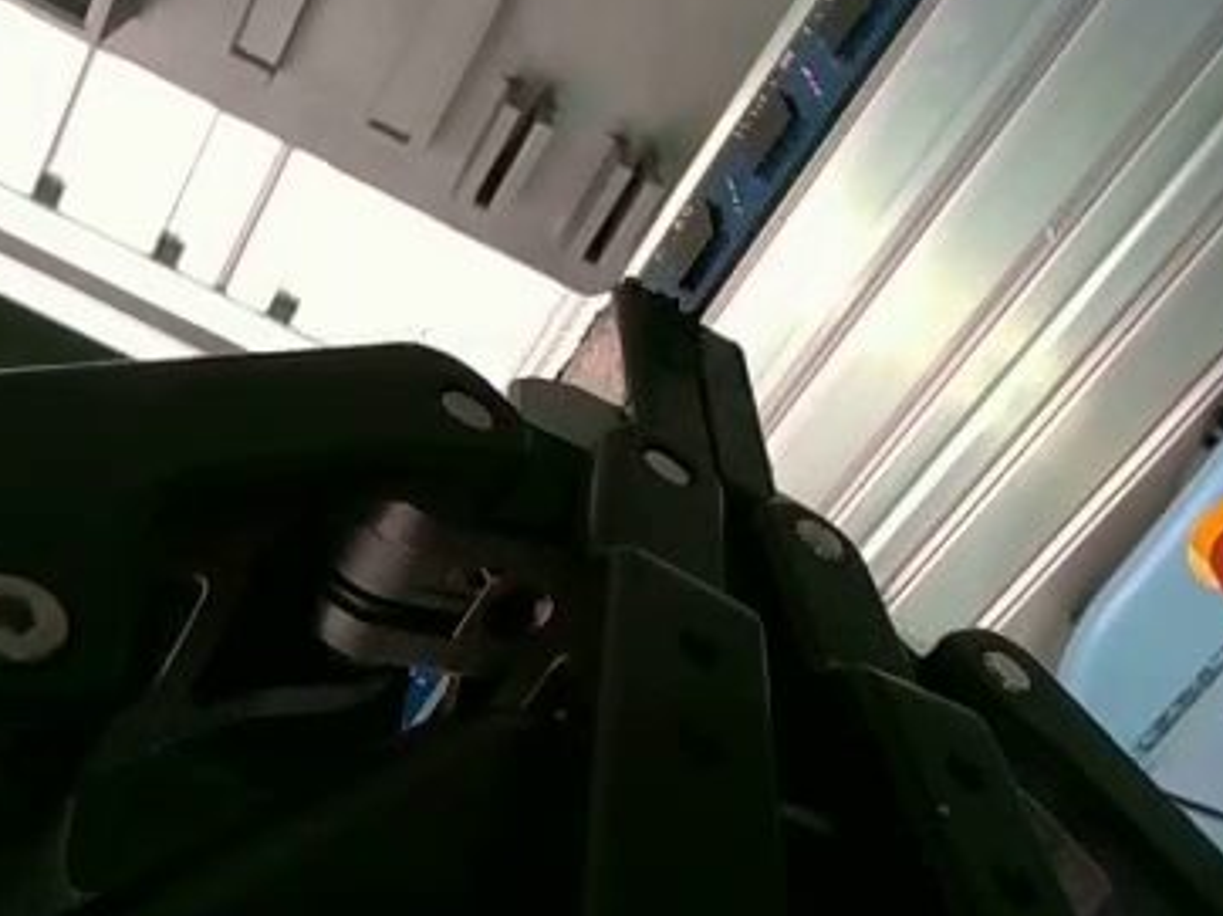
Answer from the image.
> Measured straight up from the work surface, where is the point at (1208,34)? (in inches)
About 0.0 in.
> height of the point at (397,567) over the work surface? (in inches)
About 12.1 in.
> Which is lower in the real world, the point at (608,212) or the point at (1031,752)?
The point at (608,212).
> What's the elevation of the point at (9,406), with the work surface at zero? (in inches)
About 12.6 in.
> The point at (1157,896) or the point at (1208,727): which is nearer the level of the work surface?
The point at (1208,727).
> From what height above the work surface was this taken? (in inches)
About 15.6 in.
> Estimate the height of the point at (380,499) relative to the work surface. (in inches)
About 12.1 in.
